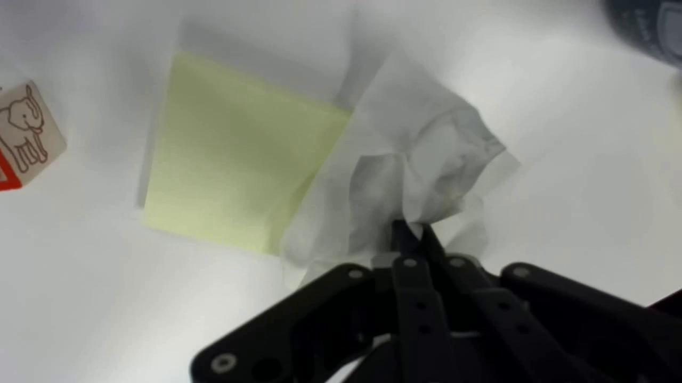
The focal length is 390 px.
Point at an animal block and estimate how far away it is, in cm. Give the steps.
Pixel: (29, 127)
Edges: (33, 81), (33, 179)
Apparent size = 179 − 81 = 98 px
Real size ≈ 3.7 cm
Depth = focal length × real size ÷ apparent size = 390 × 3.7 ÷ 98 = 14.7 cm
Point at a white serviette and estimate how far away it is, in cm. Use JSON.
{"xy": [442, 153], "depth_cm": 14.8}
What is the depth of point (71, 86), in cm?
14.6
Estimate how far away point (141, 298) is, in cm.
21.0
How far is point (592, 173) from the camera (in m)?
0.191
